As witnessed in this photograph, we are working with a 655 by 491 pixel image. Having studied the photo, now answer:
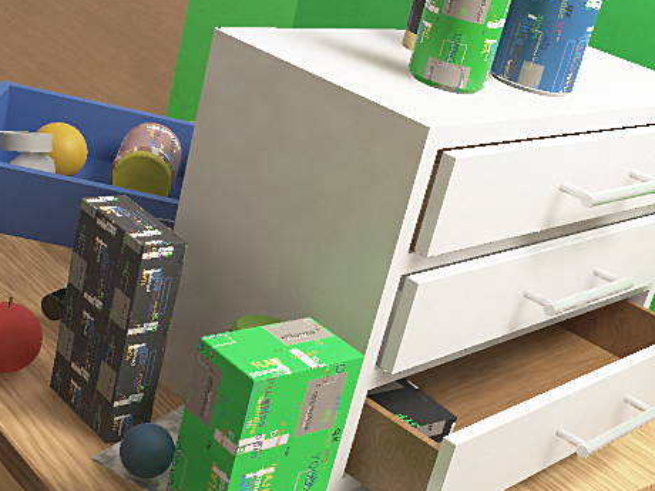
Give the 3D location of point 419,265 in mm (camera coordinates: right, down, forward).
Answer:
(69, 15, 865)

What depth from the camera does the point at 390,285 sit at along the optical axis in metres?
0.845

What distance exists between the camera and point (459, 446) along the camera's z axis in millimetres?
853

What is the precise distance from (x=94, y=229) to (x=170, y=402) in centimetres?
18.5

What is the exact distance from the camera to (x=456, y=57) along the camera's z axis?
894mm

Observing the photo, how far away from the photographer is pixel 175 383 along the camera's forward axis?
1.007m

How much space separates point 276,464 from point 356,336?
130 millimetres

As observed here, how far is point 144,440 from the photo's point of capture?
0.862 m

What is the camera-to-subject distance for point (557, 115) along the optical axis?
0.926 metres

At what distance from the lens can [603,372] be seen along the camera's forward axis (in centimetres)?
102.8

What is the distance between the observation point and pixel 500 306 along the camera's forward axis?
0.969m

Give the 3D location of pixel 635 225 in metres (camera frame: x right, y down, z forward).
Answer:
(0.296, -0.019, 1.115)

